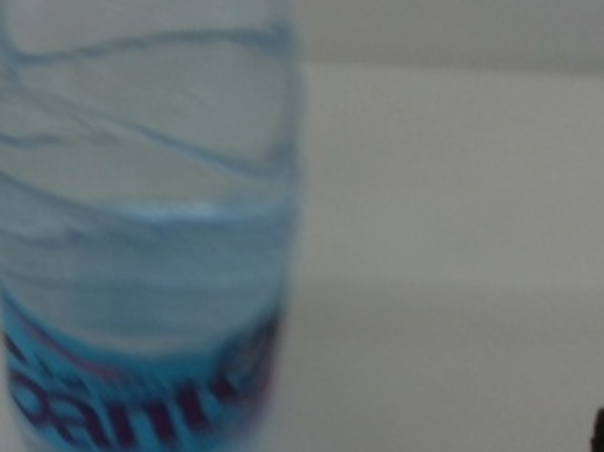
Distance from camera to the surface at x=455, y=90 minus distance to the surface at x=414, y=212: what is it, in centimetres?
7.0 cm
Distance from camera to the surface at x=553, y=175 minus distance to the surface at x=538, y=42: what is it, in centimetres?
-11.6 cm
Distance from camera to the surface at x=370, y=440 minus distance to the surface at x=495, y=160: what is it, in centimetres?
-11.6 cm
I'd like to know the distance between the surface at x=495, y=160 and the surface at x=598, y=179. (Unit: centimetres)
3.7 cm
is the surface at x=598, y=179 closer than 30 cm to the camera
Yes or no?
No
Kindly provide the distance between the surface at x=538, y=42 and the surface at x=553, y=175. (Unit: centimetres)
13.7 cm
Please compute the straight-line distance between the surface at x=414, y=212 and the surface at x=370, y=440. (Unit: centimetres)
10.3 cm
